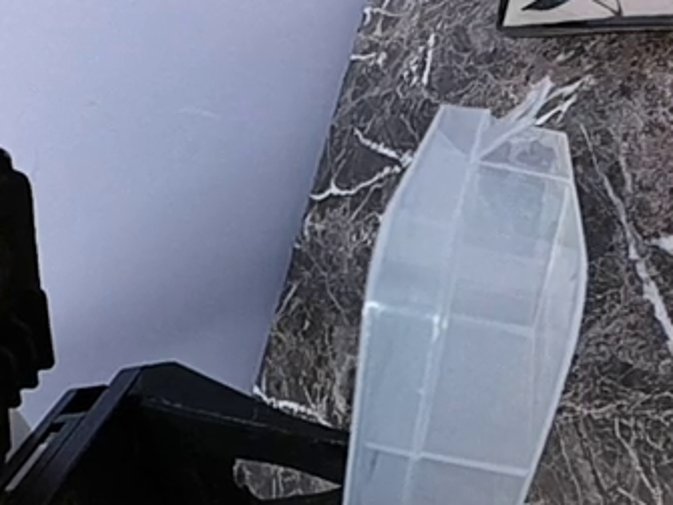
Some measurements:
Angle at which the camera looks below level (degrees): 25
